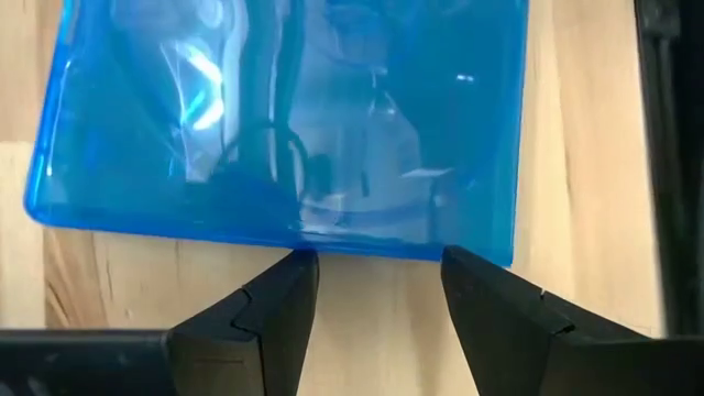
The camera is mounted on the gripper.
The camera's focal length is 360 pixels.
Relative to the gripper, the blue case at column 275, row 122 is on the left.
